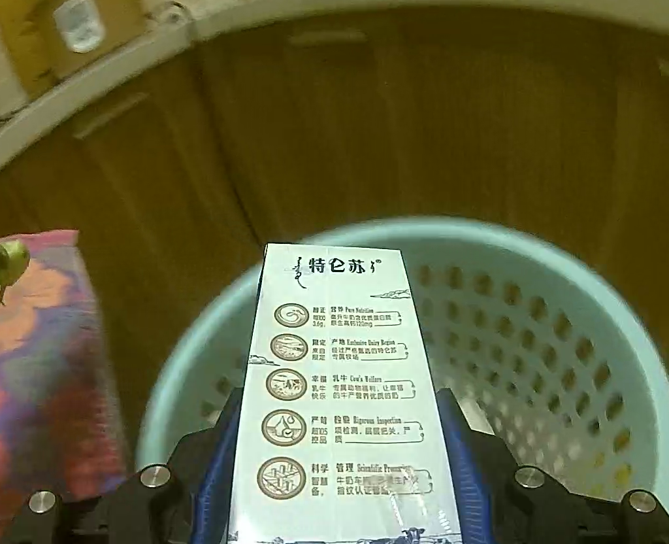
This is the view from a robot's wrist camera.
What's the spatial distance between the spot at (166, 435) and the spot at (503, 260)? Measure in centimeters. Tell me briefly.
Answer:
Close to 21.7 centimeters.
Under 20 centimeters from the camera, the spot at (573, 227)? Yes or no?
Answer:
no
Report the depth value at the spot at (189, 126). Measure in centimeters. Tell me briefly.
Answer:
About 67.5 centimeters from the camera.
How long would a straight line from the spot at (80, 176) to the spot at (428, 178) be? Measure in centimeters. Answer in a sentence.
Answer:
I get 55.9 centimeters.
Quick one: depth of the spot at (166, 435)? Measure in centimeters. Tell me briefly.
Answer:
18.7 centimeters from the camera.
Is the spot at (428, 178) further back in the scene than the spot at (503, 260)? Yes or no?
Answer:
yes
